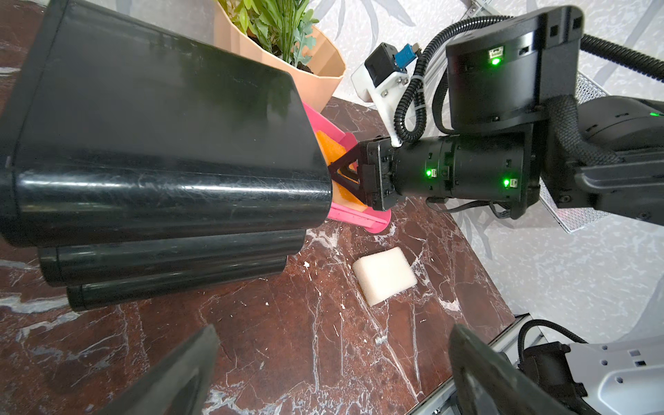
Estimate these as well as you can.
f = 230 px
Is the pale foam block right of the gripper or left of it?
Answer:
right
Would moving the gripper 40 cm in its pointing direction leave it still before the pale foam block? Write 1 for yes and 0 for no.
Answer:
0
